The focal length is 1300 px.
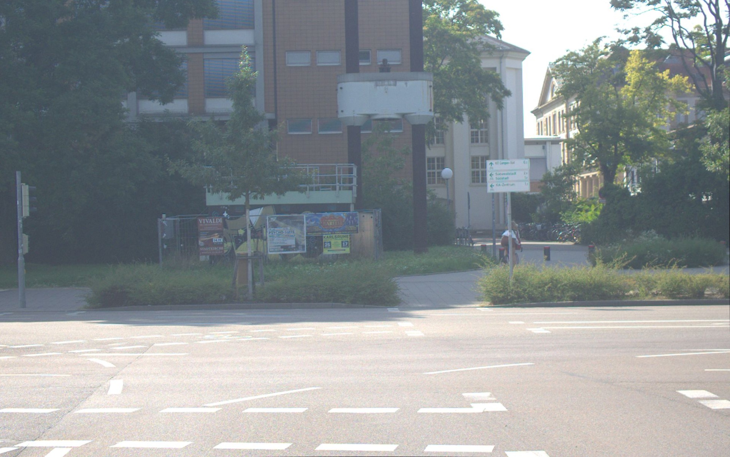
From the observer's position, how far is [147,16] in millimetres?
44714

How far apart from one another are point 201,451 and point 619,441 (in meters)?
2.83

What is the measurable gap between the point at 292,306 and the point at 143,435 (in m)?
21.4

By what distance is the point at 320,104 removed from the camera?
6964cm

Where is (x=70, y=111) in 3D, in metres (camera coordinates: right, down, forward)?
(-9.64, -3.67, 43.04)

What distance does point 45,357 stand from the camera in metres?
17.4

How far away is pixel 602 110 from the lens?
2620 inches

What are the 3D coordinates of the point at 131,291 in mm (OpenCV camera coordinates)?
(-5700, 1669, 32164)

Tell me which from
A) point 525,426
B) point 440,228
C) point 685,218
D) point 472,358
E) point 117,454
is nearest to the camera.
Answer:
point 117,454

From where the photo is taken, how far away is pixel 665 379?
12475mm

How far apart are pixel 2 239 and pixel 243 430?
46051 millimetres

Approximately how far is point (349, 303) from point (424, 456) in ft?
73.3

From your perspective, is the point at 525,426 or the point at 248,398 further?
the point at 248,398

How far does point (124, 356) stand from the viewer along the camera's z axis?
57.1ft

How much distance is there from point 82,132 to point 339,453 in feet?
117

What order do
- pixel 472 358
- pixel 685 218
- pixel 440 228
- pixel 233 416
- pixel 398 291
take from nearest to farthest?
pixel 233 416 → pixel 472 358 → pixel 398 291 → pixel 440 228 → pixel 685 218

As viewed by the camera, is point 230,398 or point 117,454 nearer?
point 117,454

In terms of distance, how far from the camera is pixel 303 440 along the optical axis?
9.11m

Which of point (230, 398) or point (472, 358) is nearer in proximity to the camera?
point (230, 398)

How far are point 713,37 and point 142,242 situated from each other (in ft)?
99.7

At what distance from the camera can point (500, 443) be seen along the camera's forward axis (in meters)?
8.83

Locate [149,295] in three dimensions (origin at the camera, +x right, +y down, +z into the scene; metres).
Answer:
(-5.23, 1.75, 31.94)

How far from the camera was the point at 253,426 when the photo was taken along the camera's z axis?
387 inches
